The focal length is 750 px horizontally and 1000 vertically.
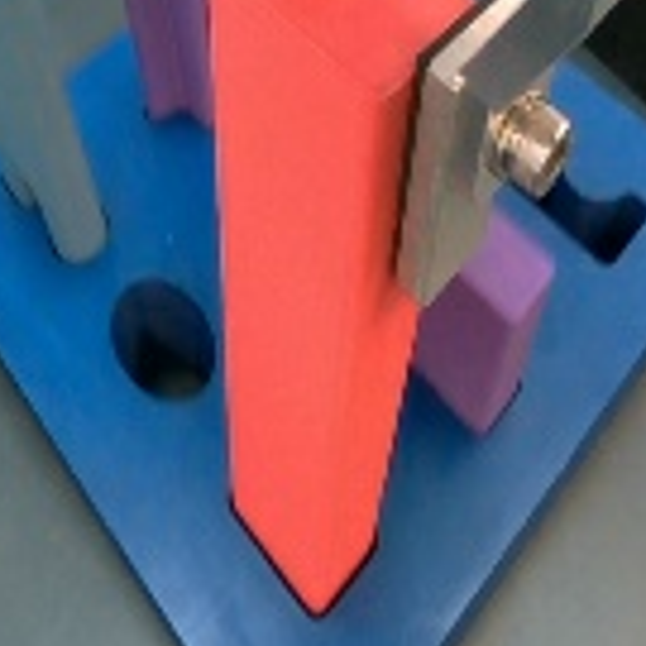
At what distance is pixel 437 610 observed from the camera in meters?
0.224

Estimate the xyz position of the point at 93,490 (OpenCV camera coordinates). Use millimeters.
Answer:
(-74, 40, 238)

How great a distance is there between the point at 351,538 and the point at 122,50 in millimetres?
203

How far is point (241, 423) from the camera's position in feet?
0.655

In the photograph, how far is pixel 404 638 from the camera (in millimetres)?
220

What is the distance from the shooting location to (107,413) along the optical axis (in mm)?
250

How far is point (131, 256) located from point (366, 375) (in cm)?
14.8

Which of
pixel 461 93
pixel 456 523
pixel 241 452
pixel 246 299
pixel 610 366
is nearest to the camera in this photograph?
pixel 461 93

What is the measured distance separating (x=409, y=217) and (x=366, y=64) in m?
0.023

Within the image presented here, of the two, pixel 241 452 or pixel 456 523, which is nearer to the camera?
pixel 241 452

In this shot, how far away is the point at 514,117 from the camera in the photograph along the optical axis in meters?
0.111

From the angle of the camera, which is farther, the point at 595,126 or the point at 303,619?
the point at 595,126

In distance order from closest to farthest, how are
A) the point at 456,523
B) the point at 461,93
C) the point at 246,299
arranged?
the point at 461,93
the point at 246,299
the point at 456,523

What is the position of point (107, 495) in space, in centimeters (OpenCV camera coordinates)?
(-6.9, 4.1, 23.8)

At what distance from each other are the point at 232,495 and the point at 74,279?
9.1 cm

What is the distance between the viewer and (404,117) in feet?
0.377

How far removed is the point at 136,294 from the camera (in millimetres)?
277

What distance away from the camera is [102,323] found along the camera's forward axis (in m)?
0.266

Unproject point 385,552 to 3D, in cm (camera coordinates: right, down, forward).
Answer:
(1.9, 5.3, 23.1)

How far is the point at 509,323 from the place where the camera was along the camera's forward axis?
20.6 cm

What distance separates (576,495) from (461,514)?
0.077 metres

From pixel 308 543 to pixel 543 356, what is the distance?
10.5 cm
